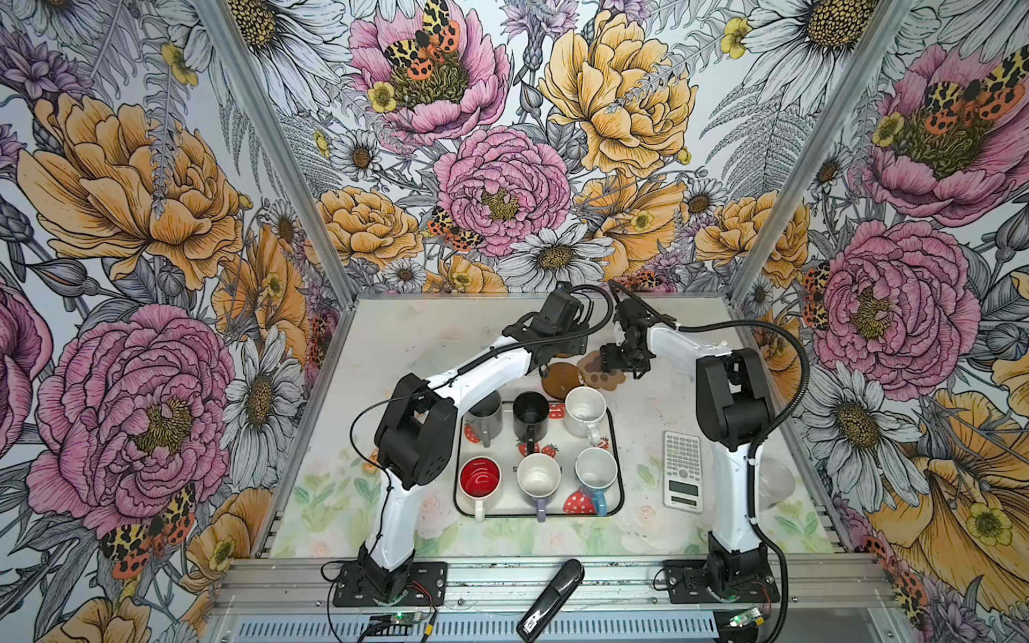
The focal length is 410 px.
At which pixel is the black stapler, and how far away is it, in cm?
(572, 574), 70.9 cm
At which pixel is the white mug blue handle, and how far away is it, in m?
(595, 468), 0.865 m
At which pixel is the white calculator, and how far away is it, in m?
(683, 479), 0.868 m
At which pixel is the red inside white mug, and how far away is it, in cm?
(479, 477), 86.0 cm
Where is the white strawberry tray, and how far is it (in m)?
(560, 471), 0.803 m
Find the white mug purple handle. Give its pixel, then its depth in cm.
(538, 475), 87.8 cm
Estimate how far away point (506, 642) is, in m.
0.698
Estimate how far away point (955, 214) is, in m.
0.644
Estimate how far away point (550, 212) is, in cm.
107.3
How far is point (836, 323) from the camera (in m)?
0.887
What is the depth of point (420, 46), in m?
0.801
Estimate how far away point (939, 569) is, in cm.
66.7
